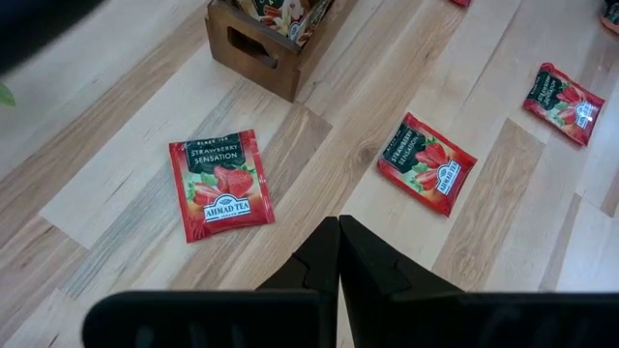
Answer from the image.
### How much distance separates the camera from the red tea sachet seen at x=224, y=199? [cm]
About 23.1cm.

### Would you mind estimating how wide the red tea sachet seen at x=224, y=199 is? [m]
About 0.062m.

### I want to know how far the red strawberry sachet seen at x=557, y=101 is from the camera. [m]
About 0.312m.

